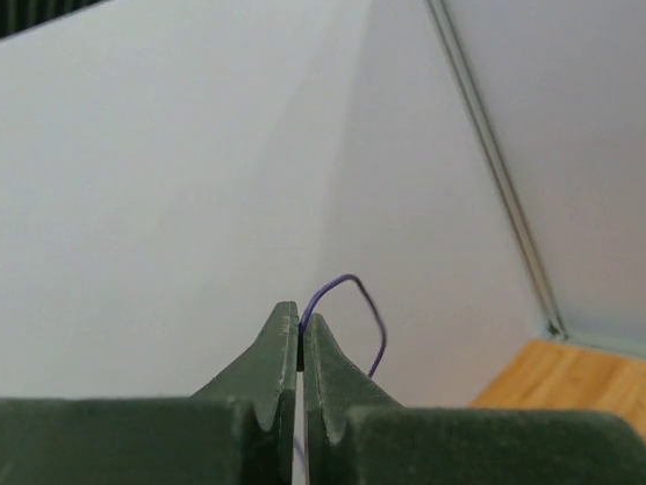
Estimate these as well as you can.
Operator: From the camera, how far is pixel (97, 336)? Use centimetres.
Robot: 65.1
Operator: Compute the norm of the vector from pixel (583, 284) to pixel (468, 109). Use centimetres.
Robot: 43.4
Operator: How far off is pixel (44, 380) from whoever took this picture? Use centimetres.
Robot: 61.9
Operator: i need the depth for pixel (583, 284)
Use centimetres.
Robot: 105.5
